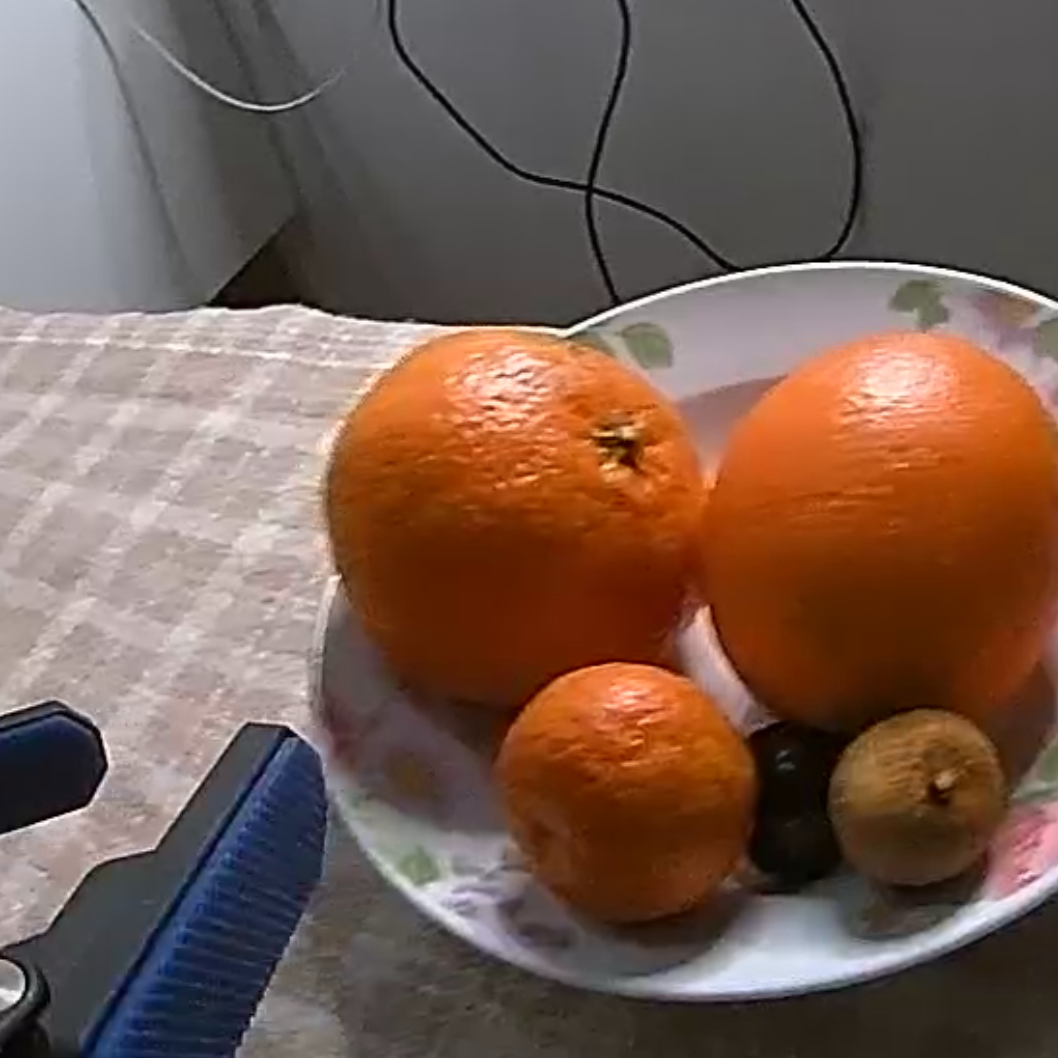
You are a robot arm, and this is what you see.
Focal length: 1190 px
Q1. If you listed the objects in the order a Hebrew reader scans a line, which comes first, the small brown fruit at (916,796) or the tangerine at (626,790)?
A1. the small brown fruit

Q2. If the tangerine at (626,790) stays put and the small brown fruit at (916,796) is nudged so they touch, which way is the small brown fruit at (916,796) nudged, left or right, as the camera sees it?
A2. left

